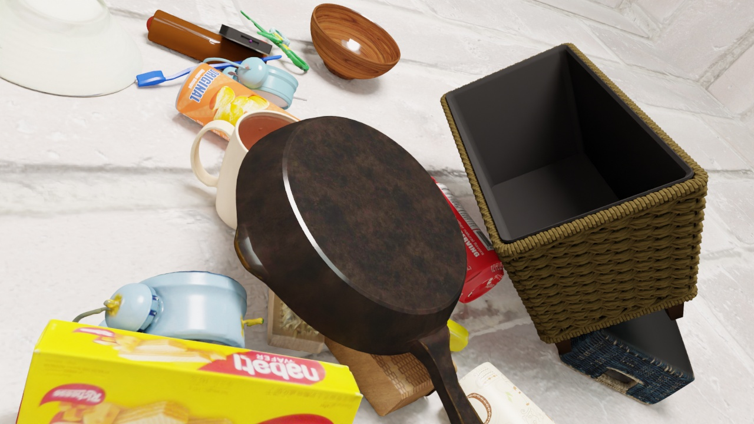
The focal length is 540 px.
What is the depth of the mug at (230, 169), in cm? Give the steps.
Edge pixels: (291, 116), (228, 226)
Physical span across the view ≈ 12.4 cm
Span in the image = √((291 - 228)² + (226 - 116)²) = 127 px
Distance from the camera = focal length × physical span / span in the image = 540 × 12.4 / 127 = 52.7 cm
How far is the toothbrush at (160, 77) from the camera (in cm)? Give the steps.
Edge pixels: (137, 85), (279, 55)
Physical span across the view ≈ 17.7 cm
Span in the image = √((279 - 137)² + (85 - 55)²) = 145 px
Distance from the camera = focal length × physical span / span in the image = 540 × 17.7 / 145 = 65.9 cm
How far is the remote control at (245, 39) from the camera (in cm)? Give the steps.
Edge pixels: (220, 29), (271, 51)
Physical span across the view ≈ 7.3 cm
Span in the image = √((271 - 220)² + (51 - 29)²) = 56 px
Distance from the camera = focal length × physical span / span in the image = 540 × 7.3 / 56 = 70.4 cm
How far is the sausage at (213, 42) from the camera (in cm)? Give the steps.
Edge pixels: (146, 24), (270, 53)
Physical span across the view ≈ 16.3 cm
Span in the image = √((270 - 146)² + (53 - 24)²) = 127 px
Distance from the camera = focal length × physical span / span in the image = 540 × 16.3 / 127 = 69.3 cm
